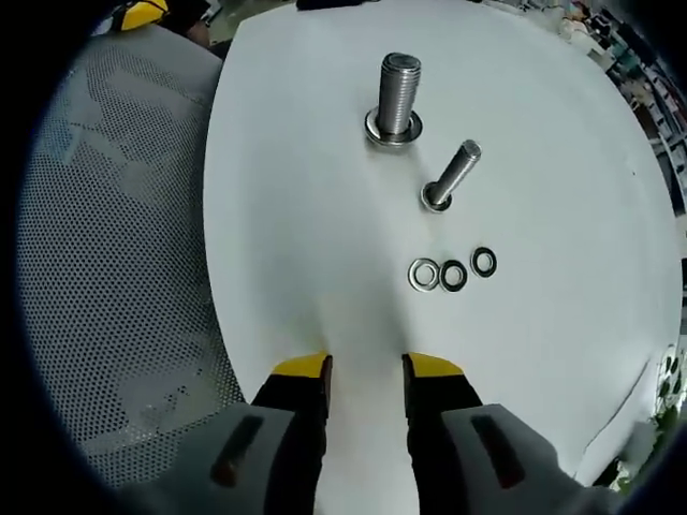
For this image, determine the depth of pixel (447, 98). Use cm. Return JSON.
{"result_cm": 14.9}

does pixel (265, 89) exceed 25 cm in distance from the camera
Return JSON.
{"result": false}

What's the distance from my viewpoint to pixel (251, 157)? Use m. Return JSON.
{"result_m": 0.146}

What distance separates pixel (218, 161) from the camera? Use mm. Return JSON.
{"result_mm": 148}

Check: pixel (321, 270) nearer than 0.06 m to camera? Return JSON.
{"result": false}

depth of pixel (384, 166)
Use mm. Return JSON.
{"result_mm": 141}

